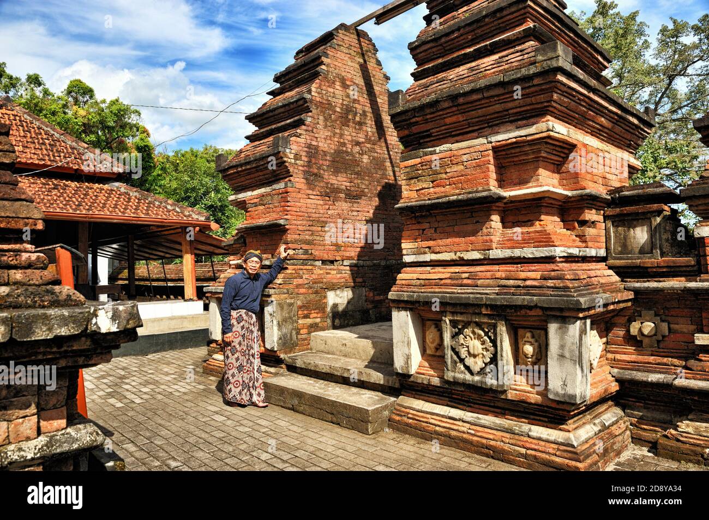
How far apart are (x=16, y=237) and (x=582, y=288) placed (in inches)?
170

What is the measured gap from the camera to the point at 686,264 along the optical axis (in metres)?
4.64

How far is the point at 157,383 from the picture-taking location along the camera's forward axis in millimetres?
8188

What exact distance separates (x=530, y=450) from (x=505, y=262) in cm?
179

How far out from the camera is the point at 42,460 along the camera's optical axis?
2438mm

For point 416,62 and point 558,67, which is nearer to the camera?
point 558,67

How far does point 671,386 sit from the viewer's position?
4.63 m

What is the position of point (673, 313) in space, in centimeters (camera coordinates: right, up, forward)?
(314, -53, 477)

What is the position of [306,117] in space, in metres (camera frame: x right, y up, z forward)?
(-0.80, 2.36, 8.05)

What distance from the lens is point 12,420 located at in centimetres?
240

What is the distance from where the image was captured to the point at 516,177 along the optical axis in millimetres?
5047

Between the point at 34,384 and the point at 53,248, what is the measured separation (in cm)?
107

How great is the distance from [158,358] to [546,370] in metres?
8.51

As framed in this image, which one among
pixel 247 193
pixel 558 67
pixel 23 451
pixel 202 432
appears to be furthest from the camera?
pixel 247 193

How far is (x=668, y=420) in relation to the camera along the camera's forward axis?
4.74 metres

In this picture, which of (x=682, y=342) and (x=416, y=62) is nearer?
(x=682, y=342)

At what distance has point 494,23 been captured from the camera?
17.6ft

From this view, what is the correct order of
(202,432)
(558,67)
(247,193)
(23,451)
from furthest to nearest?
(247,193) → (202,432) → (558,67) → (23,451)

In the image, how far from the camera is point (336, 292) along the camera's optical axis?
27.1 feet

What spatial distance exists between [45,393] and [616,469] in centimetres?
457

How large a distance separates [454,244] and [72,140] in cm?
1284

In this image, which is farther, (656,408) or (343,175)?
(343,175)

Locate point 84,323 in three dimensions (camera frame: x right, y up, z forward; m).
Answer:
(-1.31, -0.31, 2.35)
